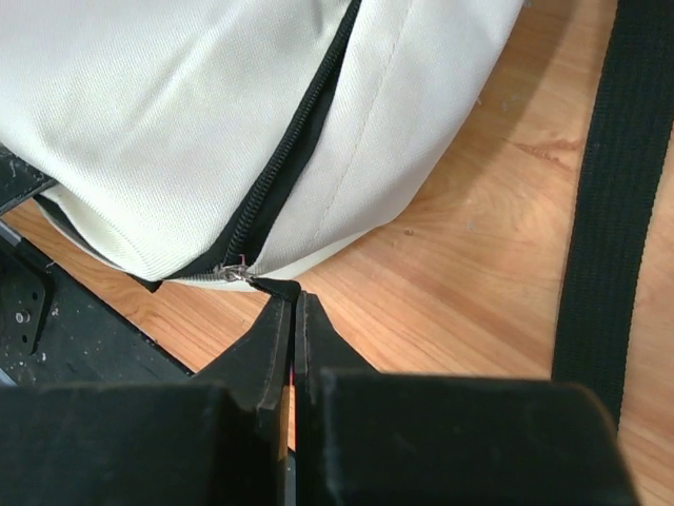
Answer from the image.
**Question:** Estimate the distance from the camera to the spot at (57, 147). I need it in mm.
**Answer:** about 151 mm

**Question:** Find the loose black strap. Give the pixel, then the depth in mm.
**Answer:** (619, 190), 187 mm

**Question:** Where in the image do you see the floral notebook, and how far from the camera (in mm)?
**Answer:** I can't tell, because I don't see any floral notebook.

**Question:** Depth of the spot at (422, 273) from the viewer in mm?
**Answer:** about 221 mm

